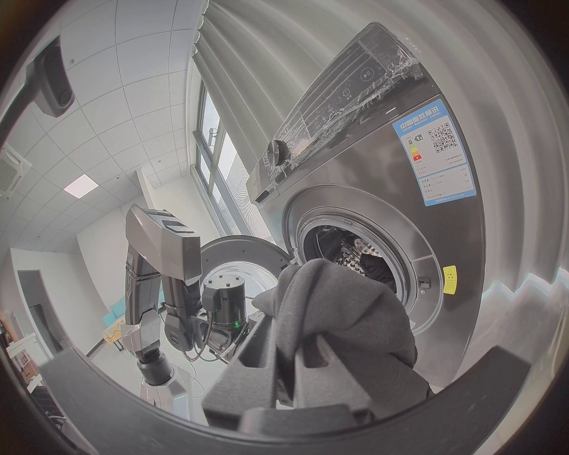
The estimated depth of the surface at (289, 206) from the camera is 16.1 in.
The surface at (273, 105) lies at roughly 29.4 in from the camera.
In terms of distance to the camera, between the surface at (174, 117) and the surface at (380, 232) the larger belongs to the surface at (174, 117).
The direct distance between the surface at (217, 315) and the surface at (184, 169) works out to 167.1 in.
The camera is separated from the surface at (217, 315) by 6.8 in.
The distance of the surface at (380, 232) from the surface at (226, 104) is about 56.4 in.
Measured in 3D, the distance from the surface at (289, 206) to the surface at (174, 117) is 116.0 in.
